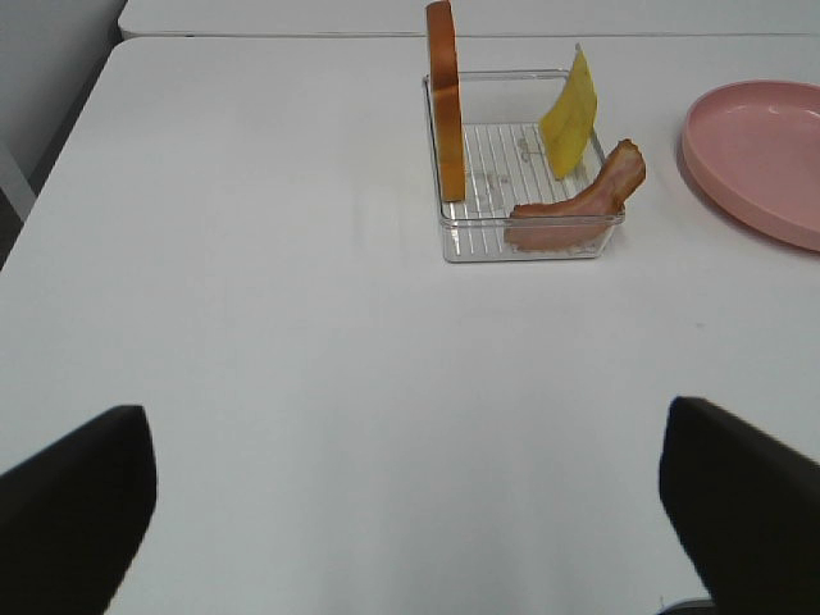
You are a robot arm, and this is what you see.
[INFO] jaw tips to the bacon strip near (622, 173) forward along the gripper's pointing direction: 34.4 centimeters
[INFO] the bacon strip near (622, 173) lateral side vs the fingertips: right
